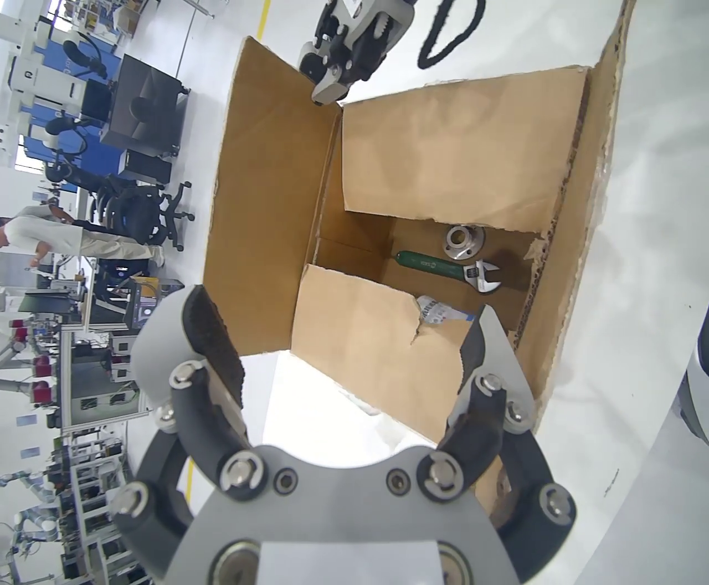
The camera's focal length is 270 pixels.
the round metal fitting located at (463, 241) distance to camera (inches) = 13.2
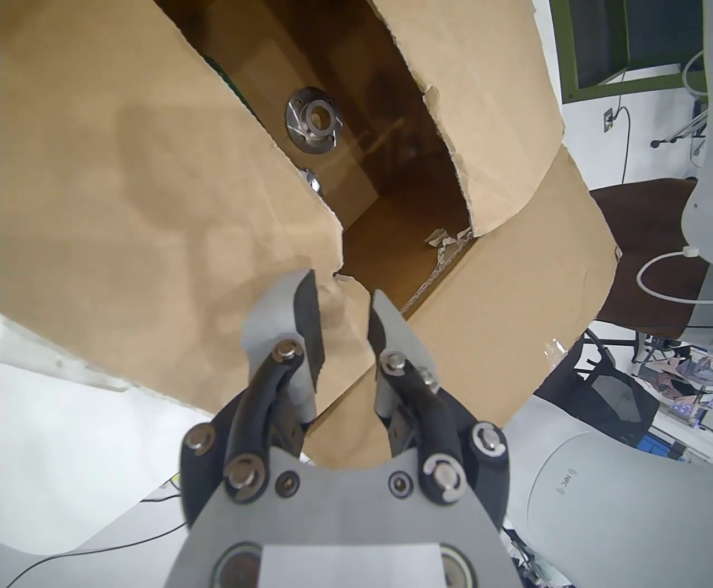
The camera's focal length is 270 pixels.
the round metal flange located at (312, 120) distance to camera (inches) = 10.1
